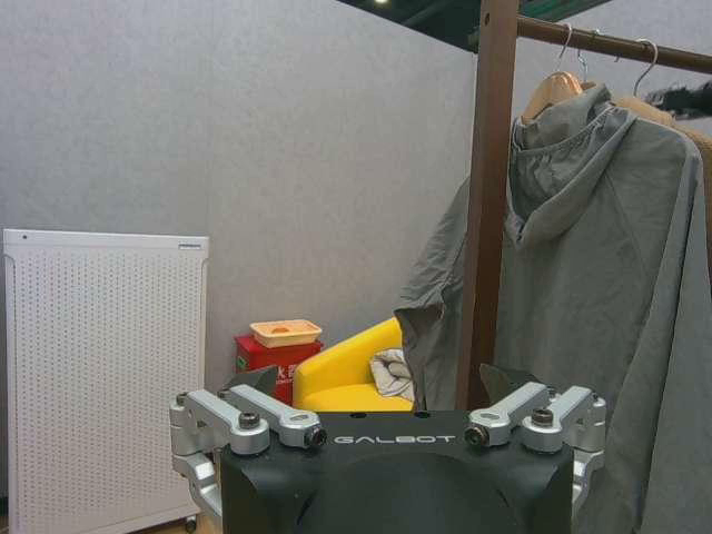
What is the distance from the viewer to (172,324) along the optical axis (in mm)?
1457

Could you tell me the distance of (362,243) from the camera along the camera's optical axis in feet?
7.518

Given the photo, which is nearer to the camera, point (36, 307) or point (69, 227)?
point (36, 307)

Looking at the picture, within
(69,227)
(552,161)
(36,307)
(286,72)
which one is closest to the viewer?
(552,161)

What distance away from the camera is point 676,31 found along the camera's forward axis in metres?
1.607

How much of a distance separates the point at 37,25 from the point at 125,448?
1.463 m

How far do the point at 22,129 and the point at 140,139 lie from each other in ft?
1.209

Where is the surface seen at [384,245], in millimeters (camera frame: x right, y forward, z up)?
(147, 2370, 152)

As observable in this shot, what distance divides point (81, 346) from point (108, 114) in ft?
2.900

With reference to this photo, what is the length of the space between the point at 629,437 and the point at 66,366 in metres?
1.432

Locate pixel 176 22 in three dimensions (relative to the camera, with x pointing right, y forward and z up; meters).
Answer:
(-0.711, 1.718, 0.988)

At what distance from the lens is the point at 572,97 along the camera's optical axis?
551 millimetres

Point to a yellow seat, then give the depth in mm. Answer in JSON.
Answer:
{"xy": [346, 373], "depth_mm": 1957}

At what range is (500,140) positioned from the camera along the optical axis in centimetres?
57.9

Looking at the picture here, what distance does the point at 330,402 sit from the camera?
70.50 inches

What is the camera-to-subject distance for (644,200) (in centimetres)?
49.6

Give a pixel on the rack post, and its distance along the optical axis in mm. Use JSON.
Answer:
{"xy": [490, 200], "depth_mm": 583}

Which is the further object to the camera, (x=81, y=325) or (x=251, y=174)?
(x=251, y=174)

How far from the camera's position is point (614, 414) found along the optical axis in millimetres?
499
